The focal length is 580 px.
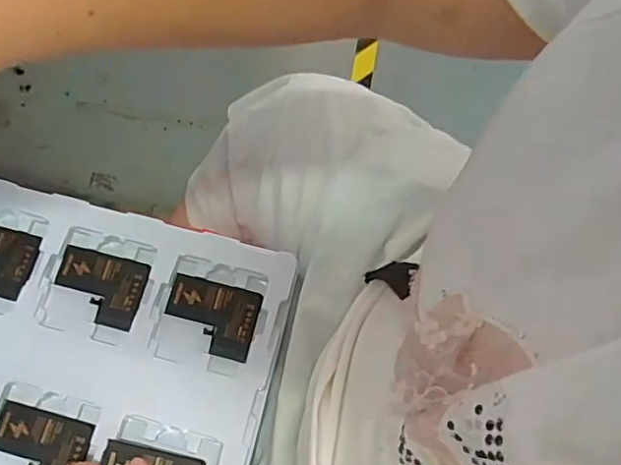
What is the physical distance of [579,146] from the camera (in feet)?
0.66

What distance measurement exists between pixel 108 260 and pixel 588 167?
395 millimetres

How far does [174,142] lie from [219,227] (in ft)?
2.10

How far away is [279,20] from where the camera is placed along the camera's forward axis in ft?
0.90

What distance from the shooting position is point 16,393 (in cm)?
43.4

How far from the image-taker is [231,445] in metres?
0.44

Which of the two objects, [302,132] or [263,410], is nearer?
[263,410]

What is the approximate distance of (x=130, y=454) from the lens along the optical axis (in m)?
0.42

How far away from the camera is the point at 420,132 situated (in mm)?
559

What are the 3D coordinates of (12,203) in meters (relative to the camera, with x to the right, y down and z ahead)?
(-0.264, -0.026, 0.493)

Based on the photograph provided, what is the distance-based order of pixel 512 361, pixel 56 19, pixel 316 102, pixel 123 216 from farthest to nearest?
1. pixel 316 102
2. pixel 123 216
3. pixel 56 19
4. pixel 512 361

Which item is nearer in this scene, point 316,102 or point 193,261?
point 193,261

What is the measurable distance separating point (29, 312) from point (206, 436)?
7.14 inches

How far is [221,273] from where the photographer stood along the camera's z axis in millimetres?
494

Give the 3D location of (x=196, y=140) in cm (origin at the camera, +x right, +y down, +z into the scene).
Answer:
(-24.6, -19.6, 123.7)

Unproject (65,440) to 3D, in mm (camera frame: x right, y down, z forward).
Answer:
(-191, 163, 426)

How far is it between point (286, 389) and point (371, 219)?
6.09 inches

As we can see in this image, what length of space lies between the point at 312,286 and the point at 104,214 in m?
0.20

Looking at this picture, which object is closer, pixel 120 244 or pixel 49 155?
pixel 120 244

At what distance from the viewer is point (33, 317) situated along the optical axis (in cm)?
45.9

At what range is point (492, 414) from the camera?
0.627 feet

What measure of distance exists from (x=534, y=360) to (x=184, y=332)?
12.58 inches

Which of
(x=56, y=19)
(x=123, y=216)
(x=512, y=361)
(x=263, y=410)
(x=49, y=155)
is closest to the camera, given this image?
(x=512, y=361)
